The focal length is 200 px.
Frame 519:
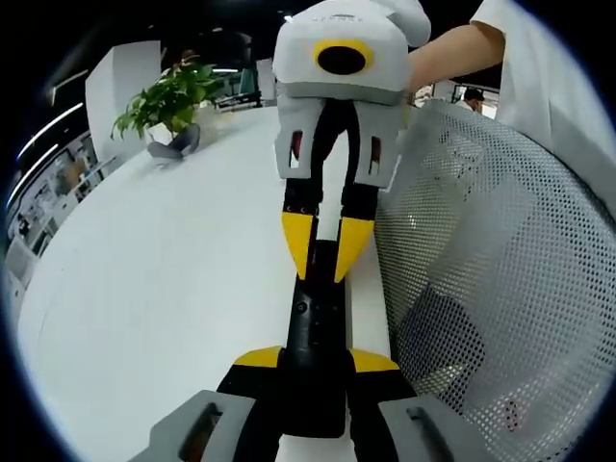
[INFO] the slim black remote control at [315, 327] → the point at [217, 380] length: 8.2 cm
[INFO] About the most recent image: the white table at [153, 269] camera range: 17.2 cm
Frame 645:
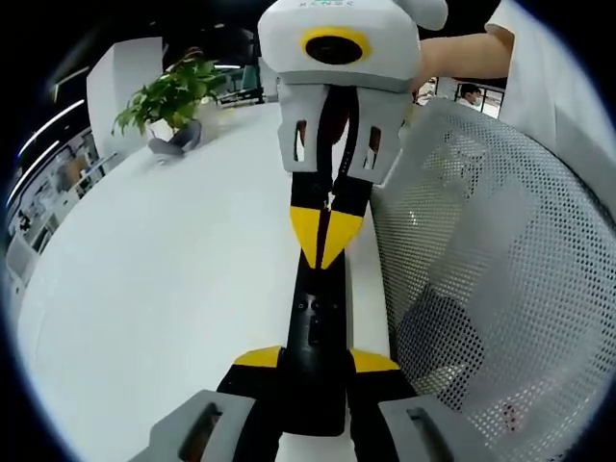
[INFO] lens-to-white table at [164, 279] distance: 16.1 cm
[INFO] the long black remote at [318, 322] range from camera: 13.4 cm
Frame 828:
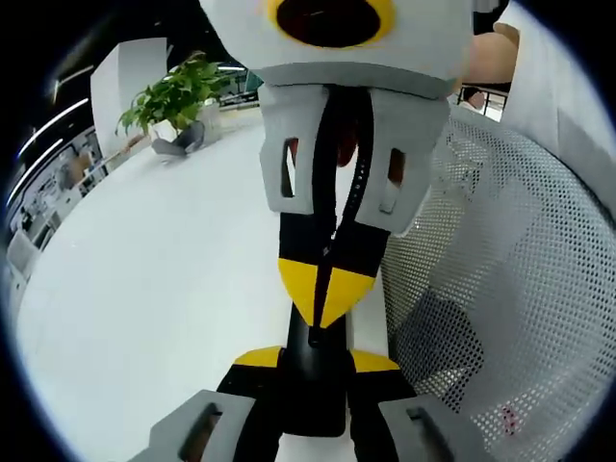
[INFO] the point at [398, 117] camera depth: 6.6 cm
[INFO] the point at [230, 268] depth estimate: 17.7 cm
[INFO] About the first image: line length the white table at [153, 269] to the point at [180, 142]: 49.3 cm
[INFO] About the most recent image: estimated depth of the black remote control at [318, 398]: 8.8 cm
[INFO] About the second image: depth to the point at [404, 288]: 17.2 cm
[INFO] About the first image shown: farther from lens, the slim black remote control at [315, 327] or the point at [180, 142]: the point at [180, 142]
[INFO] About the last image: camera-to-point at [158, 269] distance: 17.0 cm
